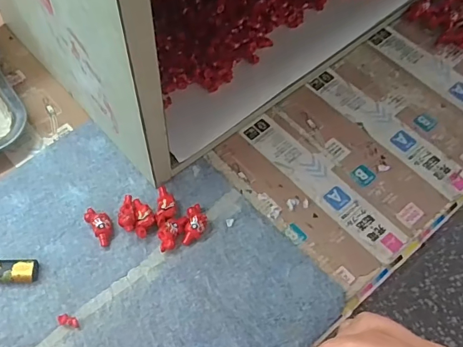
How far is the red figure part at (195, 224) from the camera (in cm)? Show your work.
Edge pixels: (197, 203), (191, 243)
Physical size ≈ 3.7 cm
Size in pixels = √((197 − 191)² + (243 − 203)²) = 40 px
Focal length ≈ 440 px
Distance from the camera = focal length × physical size ÷ size in pixels = 440 × 3.7 ÷ 40 = 40.7 cm
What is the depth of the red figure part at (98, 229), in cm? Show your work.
Edge pixels: (87, 209), (110, 245)
Physical size ≈ 3.8 cm
Size in pixels = √((110 − 87)² + (245 − 209)²) = 43 px
Distance from the camera = focal length × physical size ÷ size in pixels = 440 × 3.8 ÷ 43 = 38.9 cm
